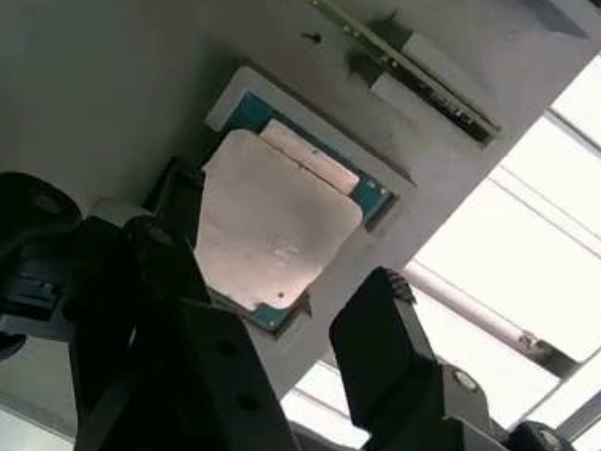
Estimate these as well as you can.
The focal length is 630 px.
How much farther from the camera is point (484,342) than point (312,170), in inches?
2 inches.
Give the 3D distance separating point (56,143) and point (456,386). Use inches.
5 inches.
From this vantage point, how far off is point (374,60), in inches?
6 inches.
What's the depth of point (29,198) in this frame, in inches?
4 inches.
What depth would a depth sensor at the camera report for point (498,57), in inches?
7 inches.
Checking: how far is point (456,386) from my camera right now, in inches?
5 inches.
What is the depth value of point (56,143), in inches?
7 inches.
